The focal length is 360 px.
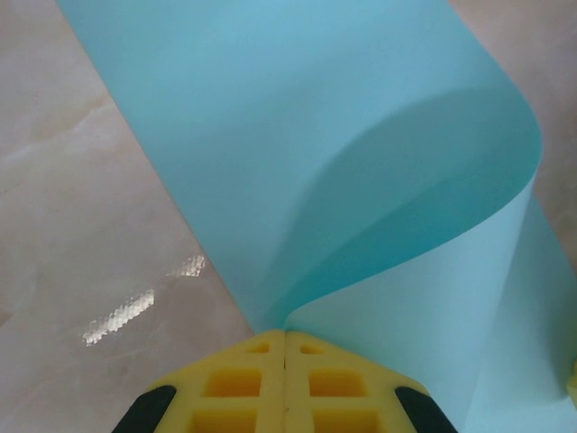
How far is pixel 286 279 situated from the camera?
10.0 centimetres

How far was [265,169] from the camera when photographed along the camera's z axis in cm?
9.9

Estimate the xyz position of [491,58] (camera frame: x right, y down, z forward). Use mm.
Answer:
(63, -48, 105)

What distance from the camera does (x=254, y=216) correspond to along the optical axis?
9.9 cm

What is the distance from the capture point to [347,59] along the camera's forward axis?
3.95 inches

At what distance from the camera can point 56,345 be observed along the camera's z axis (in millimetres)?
97

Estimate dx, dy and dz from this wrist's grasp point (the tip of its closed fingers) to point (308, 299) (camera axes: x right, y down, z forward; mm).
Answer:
(7, -11, 8)

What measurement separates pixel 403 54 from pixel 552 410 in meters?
0.119

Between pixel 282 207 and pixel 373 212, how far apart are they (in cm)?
2.6

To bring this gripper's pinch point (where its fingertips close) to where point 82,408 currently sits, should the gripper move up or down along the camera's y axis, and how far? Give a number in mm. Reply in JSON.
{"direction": "down", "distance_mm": 19}

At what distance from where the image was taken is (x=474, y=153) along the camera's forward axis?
0.104m

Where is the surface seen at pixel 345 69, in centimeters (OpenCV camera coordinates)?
(1.8, -4.3, 10.0)

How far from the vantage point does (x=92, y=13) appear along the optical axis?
92mm

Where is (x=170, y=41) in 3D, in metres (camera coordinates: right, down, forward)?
(-0.030, -0.048, 0.095)

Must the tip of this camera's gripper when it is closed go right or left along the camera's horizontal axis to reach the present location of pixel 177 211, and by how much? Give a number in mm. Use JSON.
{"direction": "left", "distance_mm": 30}

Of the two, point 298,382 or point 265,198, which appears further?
point 265,198

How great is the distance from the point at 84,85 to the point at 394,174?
0.088 metres

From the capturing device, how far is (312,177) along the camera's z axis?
100 millimetres

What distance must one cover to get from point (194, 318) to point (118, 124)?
5.7cm

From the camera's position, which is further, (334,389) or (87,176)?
(87,176)

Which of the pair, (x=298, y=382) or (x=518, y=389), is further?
(x=518, y=389)

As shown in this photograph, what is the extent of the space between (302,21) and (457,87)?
49mm

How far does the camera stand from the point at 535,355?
0.108 meters

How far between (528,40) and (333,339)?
0.106 metres

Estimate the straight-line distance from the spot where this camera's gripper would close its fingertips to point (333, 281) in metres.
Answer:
0.023
